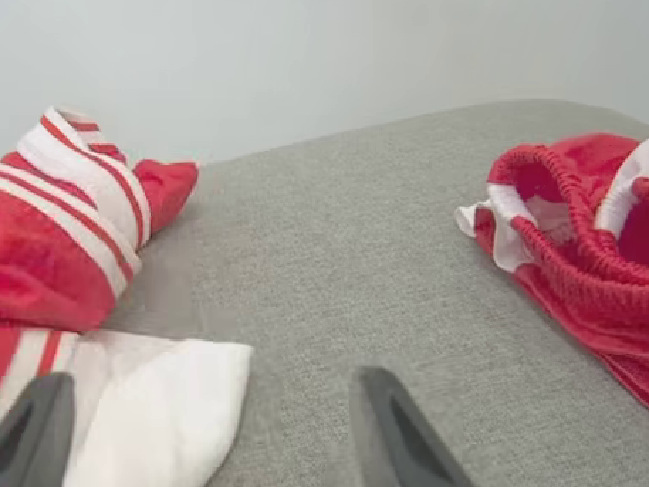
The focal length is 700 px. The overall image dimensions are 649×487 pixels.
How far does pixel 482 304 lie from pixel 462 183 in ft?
0.356

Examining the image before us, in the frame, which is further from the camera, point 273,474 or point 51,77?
point 51,77

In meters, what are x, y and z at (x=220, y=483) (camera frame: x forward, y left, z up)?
(0.186, 0.028, -0.067)

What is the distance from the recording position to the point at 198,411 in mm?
202

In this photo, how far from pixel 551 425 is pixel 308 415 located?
70 millimetres

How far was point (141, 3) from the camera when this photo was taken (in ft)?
1.777

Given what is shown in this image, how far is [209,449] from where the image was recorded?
0.191 meters

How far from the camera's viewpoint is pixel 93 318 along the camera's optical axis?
222 mm

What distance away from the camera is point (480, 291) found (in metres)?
0.263

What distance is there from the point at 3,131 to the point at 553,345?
0.463 m

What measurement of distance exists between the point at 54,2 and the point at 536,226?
420mm

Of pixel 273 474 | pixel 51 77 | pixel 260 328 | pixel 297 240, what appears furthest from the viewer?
pixel 51 77

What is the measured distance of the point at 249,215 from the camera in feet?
1.104

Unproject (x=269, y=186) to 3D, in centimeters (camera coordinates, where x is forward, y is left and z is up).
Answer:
(37.2, 2.9, 2.9)

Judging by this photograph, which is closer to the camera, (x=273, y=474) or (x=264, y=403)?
(x=273, y=474)

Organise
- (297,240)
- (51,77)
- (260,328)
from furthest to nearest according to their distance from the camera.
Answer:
(51,77), (297,240), (260,328)

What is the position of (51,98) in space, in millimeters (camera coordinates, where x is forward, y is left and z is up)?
(544, 210, 112)

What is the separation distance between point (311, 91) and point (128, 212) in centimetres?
36.4

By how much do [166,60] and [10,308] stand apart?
399mm

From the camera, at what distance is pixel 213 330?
24.9 centimetres

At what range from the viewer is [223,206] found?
1.145 ft

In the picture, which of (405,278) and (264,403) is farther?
(405,278)

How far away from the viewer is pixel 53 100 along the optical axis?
1.786ft
